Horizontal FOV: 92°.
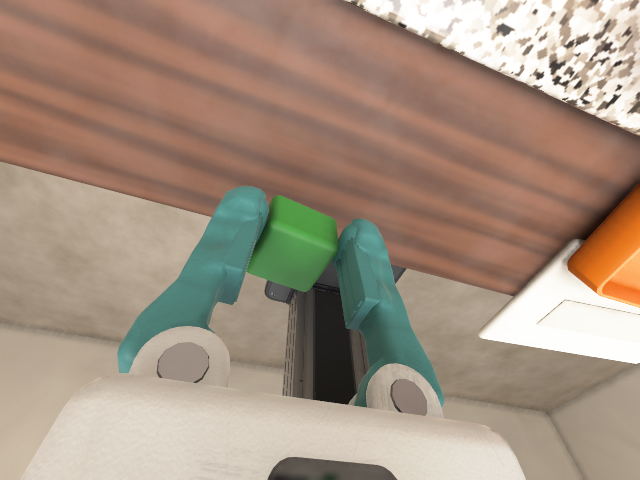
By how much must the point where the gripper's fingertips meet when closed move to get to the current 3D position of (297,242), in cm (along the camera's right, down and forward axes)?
(-0.1, 0.6, -0.8)

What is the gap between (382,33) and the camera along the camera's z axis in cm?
16.3

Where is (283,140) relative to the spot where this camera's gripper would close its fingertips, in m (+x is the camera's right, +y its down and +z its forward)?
(-0.017, -0.060, 0.076)

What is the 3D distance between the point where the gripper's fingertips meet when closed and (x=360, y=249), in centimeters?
2.6

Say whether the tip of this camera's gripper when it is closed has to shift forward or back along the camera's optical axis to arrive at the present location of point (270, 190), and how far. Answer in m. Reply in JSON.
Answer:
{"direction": "forward", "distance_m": 0.099}

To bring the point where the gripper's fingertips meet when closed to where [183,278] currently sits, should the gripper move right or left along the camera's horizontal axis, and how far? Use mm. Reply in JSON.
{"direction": "left", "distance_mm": 27}

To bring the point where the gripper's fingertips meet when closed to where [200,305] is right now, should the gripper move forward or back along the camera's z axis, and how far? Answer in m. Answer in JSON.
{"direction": "back", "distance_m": 0.050}

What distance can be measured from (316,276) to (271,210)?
3.3 cm

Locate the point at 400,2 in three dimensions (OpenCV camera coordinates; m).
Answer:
(0.038, -0.113, 0.145)

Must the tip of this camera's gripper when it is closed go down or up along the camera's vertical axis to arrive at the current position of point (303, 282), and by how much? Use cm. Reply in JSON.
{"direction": "down", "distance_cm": 2.3}

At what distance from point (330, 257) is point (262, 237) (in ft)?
0.090

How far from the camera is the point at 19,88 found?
0.178m

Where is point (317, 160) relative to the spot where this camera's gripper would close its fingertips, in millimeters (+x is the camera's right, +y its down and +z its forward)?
(5, -49, 85)

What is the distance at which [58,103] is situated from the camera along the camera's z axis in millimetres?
183

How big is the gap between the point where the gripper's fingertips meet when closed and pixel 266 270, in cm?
2.3

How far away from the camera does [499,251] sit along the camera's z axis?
0.862 feet

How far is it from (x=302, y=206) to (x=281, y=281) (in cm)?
3.2

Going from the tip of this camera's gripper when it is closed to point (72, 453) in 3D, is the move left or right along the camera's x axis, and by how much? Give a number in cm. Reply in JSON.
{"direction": "left", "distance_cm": 2.1}

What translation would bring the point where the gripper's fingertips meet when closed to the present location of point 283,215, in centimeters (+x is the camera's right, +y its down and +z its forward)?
(-0.7, -0.4, -0.8)

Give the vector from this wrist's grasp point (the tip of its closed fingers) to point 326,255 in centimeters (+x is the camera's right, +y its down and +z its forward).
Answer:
(1.0, 1.1, -0.4)
